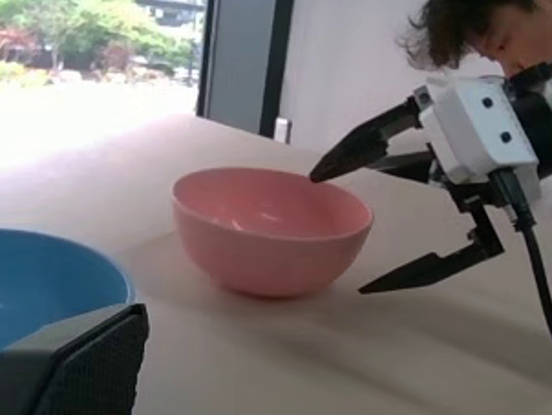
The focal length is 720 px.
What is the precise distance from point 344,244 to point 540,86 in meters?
0.149

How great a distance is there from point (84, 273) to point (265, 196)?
0.194m

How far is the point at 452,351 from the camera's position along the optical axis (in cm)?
42.5

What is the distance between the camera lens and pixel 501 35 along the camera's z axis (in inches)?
36.55

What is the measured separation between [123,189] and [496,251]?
13.98 inches

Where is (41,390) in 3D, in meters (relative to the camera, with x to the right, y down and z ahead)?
(-0.023, 0.018, 0.071)

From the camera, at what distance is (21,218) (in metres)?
0.553

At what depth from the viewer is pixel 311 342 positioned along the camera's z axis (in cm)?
41.9

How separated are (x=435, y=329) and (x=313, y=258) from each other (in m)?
0.091

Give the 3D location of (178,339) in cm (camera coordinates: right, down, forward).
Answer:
(-5.4, 7.5, 40.8)

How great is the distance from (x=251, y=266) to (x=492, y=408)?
16.2cm

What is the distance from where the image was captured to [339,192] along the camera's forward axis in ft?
1.697

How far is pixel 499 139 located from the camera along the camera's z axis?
0.355 metres

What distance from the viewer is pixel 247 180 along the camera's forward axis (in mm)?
537

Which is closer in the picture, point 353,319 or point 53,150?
point 353,319

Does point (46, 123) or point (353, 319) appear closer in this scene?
point (353, 319)

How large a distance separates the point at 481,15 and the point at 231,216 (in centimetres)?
55.4

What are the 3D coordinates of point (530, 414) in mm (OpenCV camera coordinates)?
(136, 110, 368)

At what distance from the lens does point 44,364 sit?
7.5cm

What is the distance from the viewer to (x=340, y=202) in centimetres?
51.6
